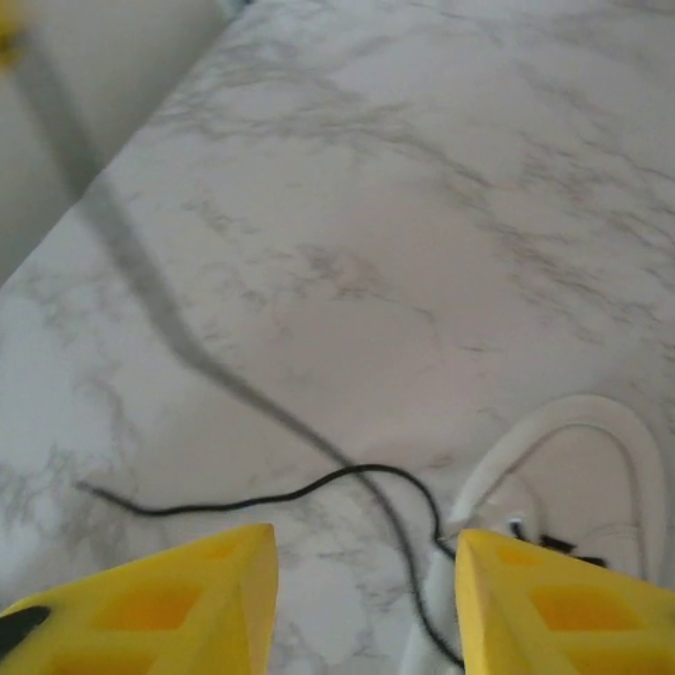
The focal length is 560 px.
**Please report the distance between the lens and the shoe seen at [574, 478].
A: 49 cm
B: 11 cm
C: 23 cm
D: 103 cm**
C

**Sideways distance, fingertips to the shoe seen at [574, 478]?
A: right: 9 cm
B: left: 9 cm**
A

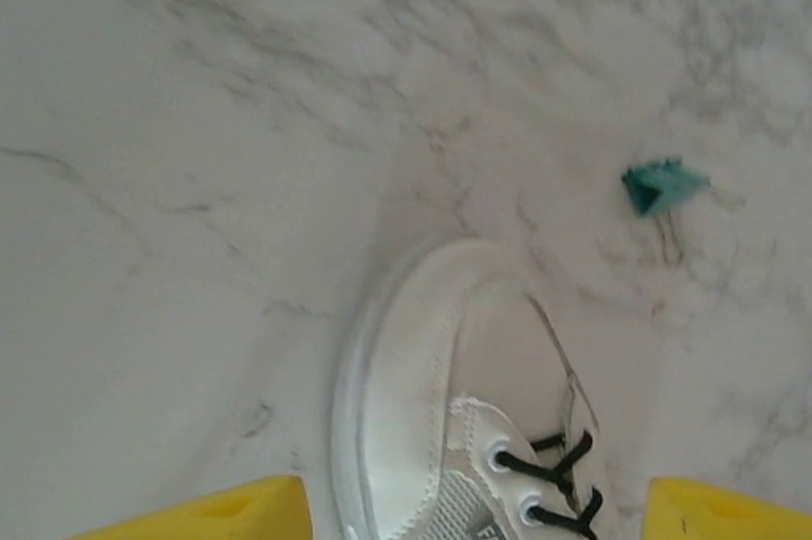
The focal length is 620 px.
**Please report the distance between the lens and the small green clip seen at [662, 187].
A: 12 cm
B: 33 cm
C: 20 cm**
B

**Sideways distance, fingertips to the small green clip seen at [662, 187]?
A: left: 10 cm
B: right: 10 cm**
B

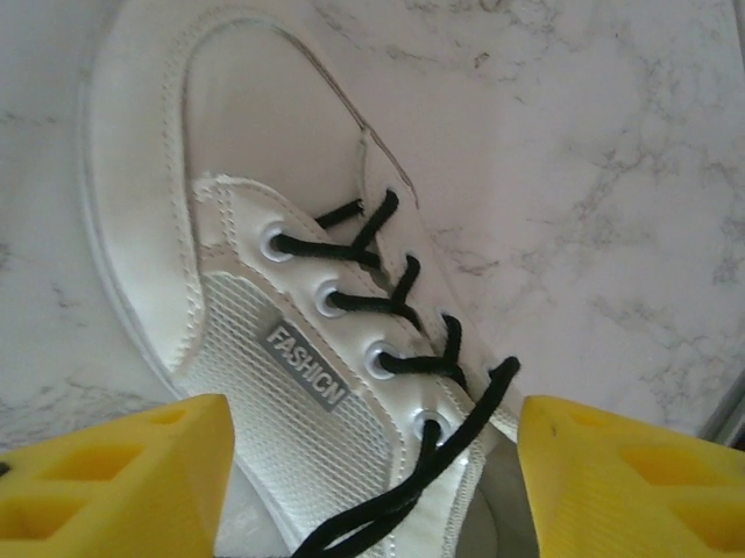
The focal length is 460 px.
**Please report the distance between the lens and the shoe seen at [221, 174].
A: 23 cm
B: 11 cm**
B

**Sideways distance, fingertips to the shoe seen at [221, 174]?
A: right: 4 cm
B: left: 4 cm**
B

